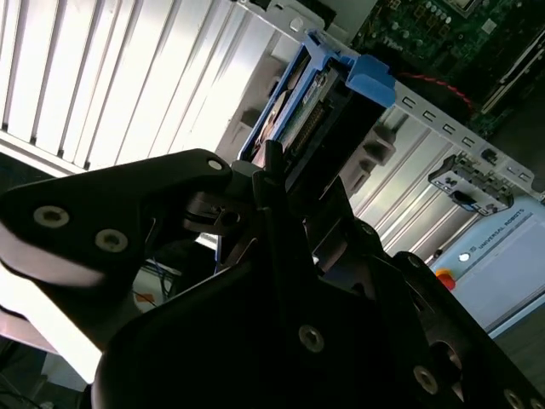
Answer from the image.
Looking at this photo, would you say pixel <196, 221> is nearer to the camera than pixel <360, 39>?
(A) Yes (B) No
A
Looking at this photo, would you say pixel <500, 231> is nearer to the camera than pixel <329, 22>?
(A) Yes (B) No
B
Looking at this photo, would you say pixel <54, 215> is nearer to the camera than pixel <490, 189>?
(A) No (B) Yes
B
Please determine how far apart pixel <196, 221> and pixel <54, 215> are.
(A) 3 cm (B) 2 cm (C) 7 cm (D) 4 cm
D
